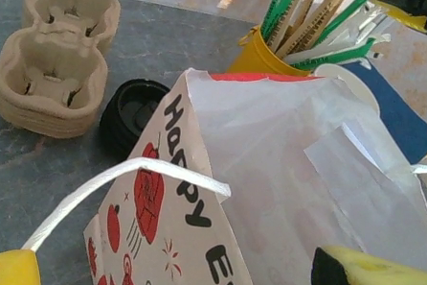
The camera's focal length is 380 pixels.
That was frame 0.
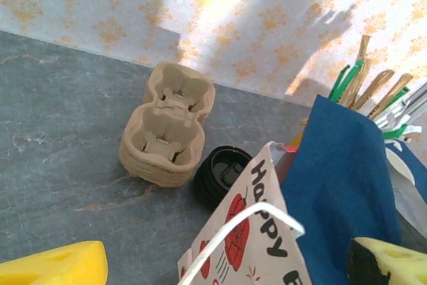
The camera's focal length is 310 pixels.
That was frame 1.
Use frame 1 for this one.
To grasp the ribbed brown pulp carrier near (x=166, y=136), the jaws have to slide left.
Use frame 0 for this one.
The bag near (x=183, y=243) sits 82 millimetres from the gripper's fingertips.
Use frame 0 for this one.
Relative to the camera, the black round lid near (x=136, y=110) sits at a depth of 433 millimetres.
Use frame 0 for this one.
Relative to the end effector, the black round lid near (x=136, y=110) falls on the left.
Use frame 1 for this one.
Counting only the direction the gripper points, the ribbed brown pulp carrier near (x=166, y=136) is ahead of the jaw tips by 348 millimetres.
